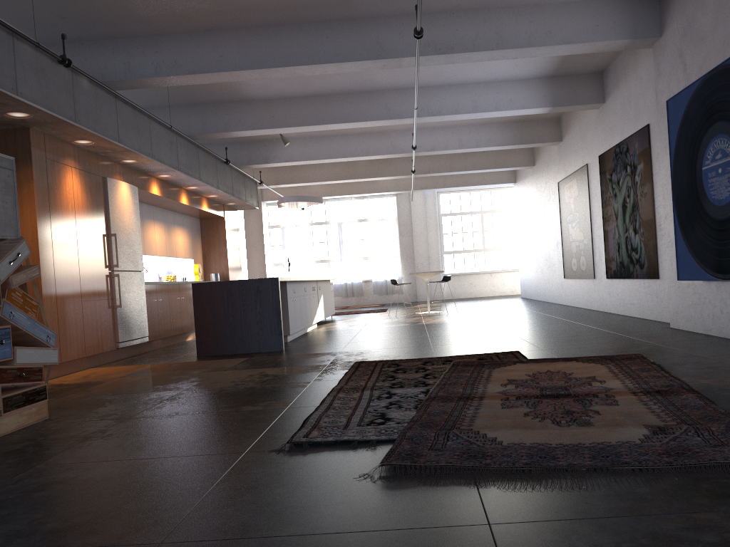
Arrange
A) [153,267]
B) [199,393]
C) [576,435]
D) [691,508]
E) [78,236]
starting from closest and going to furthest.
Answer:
[691,508], [576,435], [199,393], [78,236], [153,267]

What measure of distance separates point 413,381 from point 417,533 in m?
2.91

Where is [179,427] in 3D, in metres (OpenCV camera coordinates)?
(-1.32, 0.87, 3.93)

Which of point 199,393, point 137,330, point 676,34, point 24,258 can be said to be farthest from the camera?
point 137,330

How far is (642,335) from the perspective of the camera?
710 centimetres

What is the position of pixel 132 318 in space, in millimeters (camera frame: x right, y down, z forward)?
(-3589, 425, 8726)

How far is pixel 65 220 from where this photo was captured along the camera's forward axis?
287 inches

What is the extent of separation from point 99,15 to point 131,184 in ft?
8.52

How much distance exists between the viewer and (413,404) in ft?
13.2

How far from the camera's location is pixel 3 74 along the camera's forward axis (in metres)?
5.54

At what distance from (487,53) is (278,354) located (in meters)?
4.46

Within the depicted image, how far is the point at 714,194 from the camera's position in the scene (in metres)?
6.42

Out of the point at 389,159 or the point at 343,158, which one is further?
the point at 389,159

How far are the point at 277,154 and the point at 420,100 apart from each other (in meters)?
4.18

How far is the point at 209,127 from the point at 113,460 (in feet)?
27.1

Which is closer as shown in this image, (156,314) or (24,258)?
(24,258)

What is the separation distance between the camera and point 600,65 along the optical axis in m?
9.97

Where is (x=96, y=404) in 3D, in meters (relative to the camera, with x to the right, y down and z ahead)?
(-2.34, 0.93, 5.00)

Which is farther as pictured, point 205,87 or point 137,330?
point 205,87

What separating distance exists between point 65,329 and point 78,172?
1941mm

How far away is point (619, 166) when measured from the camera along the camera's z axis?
387 inches

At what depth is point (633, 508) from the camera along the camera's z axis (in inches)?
84.1

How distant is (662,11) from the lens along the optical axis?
24.2ft
